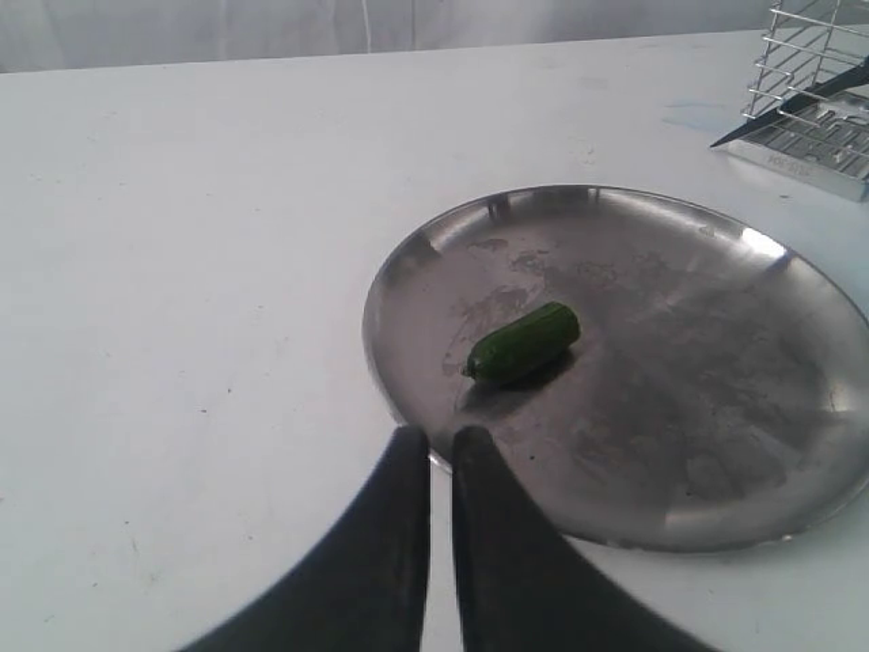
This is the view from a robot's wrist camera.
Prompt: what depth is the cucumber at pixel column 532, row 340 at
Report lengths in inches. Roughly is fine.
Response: It's 13 in away.

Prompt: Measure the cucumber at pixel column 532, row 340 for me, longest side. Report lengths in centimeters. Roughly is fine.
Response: About 6 cm, I think.

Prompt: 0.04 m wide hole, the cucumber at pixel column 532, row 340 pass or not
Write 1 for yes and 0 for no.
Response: 1

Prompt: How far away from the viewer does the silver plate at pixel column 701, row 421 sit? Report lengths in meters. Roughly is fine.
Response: Roughly 0.30 m from the viewpoint.

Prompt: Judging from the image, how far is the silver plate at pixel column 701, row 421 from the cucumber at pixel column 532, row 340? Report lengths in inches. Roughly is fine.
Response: Straight line: 3 in.

